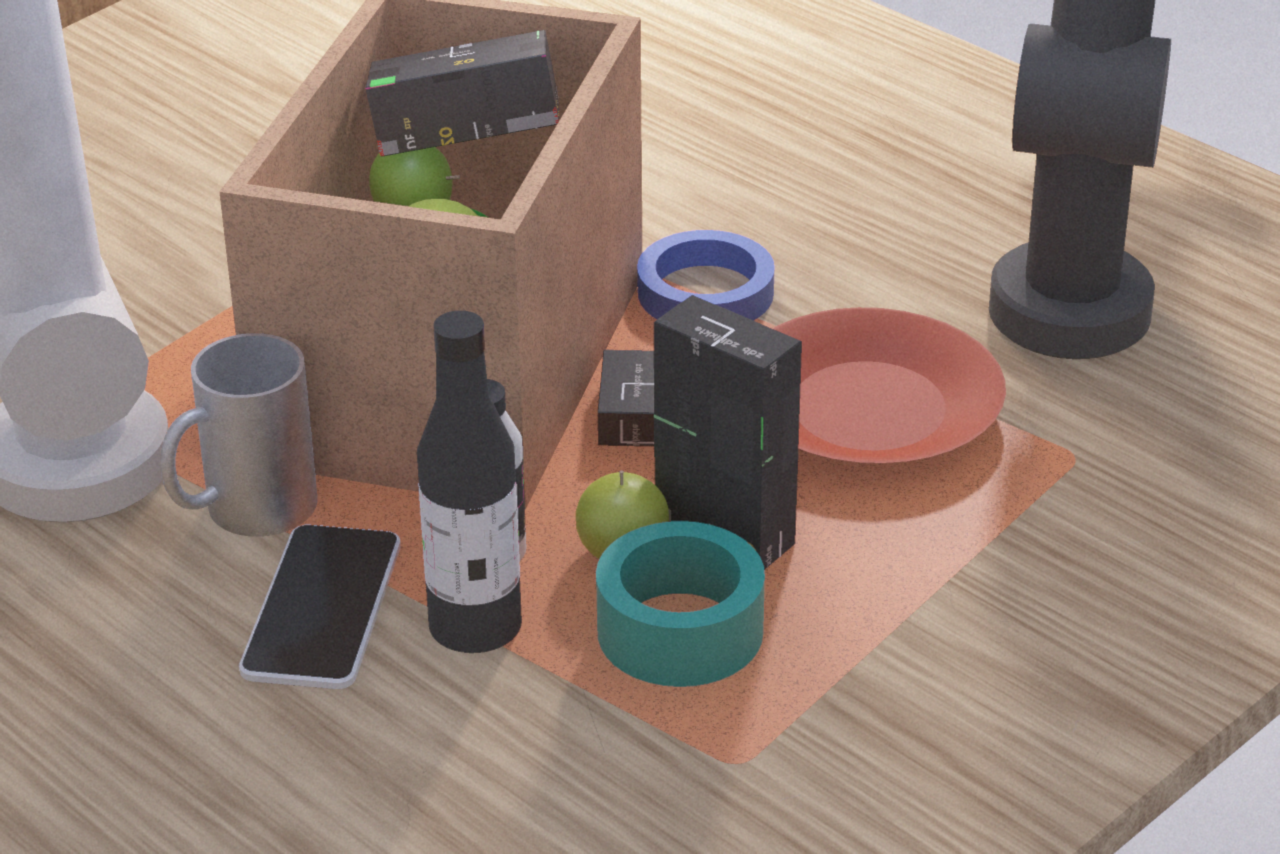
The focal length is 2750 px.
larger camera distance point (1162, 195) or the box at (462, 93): point (1162, 195)
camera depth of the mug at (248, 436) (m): 1.8
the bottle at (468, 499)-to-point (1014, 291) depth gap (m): 0.3
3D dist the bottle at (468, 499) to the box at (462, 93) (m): 0.4
